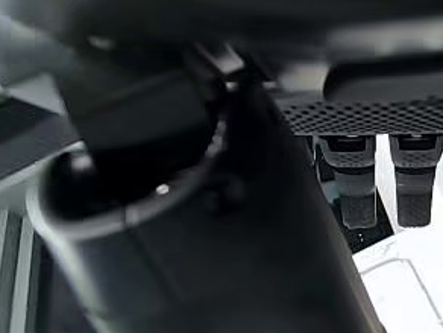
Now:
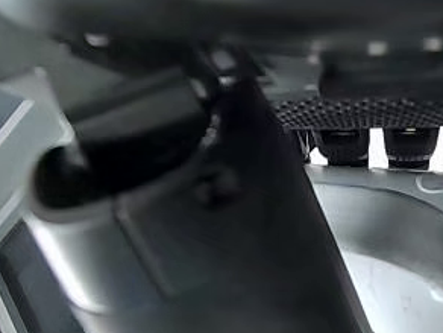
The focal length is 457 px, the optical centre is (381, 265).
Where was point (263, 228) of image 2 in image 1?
on the gripper
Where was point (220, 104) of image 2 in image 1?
on the gripper
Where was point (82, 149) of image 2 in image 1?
on the gripper
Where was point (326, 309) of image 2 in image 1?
on the gripper
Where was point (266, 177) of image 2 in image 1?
on the gripper
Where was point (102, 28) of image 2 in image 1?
on the gripper
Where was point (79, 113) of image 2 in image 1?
on the gripper
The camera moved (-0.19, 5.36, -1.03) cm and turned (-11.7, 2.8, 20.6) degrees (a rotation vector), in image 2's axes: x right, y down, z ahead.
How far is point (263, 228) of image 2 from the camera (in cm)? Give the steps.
Same point in image 1: it moves with the camera, so can't triangulate
Estimated depth ~ 5.2 cm
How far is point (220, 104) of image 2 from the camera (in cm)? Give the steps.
Same point in image 1: it moves with the camera, so can't triangulate
Estimated depth ~ 4.9 cm
